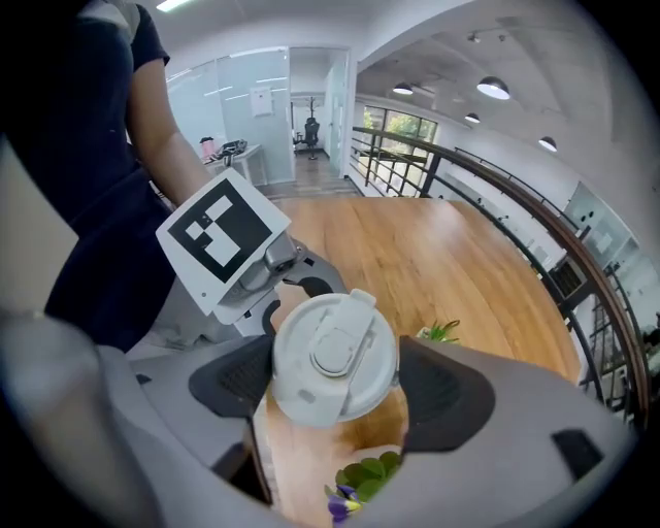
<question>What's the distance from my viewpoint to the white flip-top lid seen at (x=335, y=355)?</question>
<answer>The white flip-top lid seen at (x=335, y=355) sits about 0.099 meters away.</answer>
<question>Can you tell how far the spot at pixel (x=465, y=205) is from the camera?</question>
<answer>The camera is 0.653 meters from the spot at pixel (x=465, y=205).</answer>
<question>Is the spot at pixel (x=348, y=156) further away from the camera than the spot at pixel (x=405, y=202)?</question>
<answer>yes</answer>
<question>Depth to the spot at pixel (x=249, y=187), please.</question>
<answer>0.111 meters, roughly.</answer>
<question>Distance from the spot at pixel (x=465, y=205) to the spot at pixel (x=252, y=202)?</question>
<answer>That's roughly 0.966 meters.</answer>
